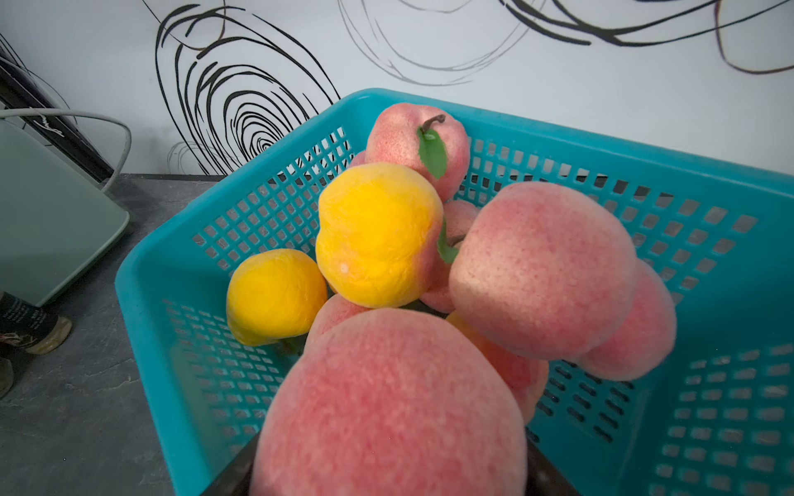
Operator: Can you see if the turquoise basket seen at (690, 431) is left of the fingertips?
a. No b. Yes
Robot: a
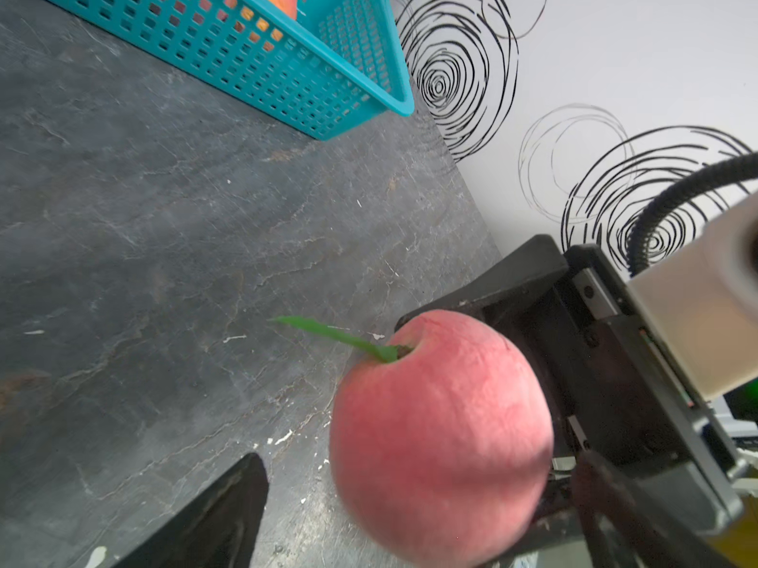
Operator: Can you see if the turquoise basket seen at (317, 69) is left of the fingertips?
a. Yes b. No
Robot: a
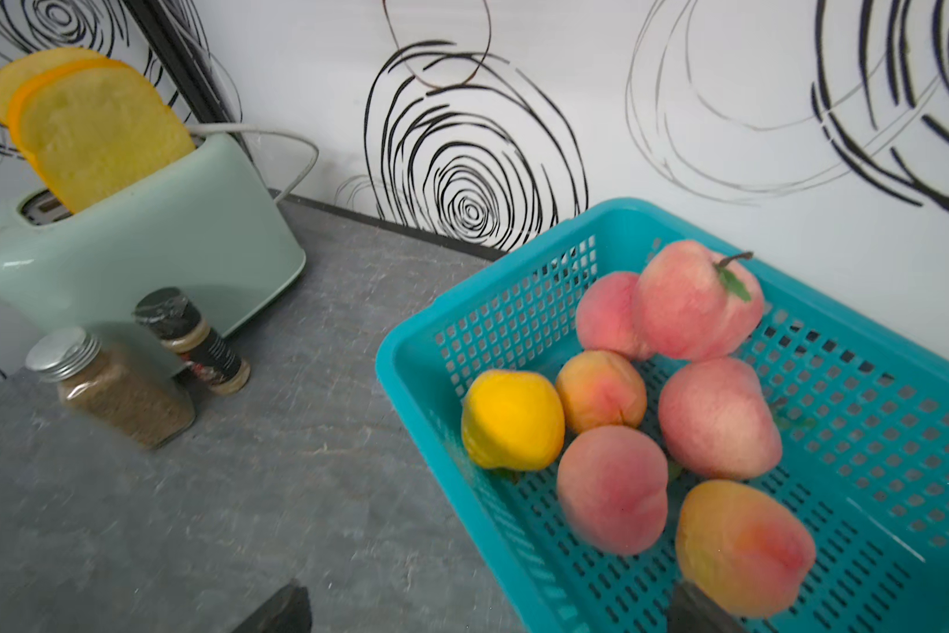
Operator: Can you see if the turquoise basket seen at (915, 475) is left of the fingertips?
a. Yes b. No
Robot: b
